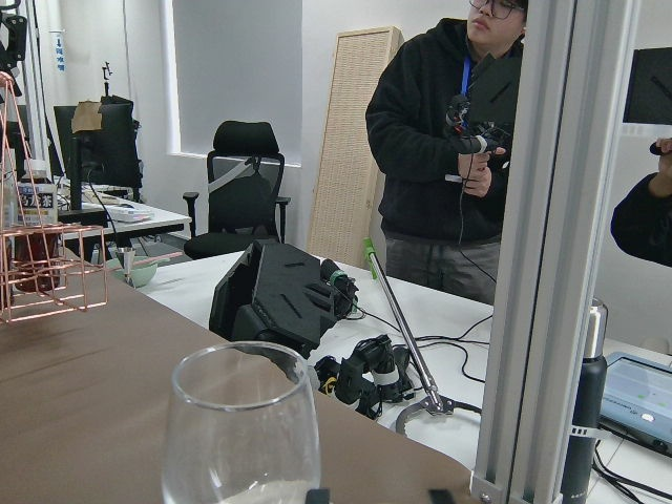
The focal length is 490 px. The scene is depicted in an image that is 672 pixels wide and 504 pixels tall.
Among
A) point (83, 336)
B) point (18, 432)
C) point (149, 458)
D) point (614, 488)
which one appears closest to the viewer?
point (149, 458)

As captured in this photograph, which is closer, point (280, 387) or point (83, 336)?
point (280, 387)

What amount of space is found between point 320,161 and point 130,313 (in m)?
2.140

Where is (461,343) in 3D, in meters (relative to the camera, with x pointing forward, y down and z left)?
(0.967, 0.186, -0.247)

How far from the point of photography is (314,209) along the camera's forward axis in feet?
9.408

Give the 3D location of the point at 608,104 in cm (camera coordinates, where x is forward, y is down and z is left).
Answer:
(30.0, -9.1, -16.8)

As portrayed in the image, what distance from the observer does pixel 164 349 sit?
0.686 metres

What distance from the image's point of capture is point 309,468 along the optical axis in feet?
0.737

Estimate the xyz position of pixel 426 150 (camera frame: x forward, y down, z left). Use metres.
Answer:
(1.229, -0.253, -0.226)

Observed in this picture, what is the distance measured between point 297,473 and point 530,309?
220 millimetres

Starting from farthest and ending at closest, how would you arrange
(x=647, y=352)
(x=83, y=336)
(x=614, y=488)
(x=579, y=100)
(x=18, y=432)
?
(x=647, y=352), (x=83, y=336), (x=614, y=488), (x=18, y=432), (x=579, y=100)

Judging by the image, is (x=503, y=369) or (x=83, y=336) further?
(x=83, y=336)

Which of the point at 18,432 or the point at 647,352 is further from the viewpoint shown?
the point at 647,352

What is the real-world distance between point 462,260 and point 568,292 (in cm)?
105.3

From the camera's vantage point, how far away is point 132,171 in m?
1.918

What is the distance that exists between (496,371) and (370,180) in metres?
2.310

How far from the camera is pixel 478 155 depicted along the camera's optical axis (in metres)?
1.117

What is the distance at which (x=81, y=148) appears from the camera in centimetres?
199.1

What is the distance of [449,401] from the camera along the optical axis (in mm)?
727

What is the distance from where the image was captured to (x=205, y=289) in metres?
1.233

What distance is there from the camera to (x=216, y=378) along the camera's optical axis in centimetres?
25.4

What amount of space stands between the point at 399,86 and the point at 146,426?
1.085 metres

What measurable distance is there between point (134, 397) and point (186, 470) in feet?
1.307
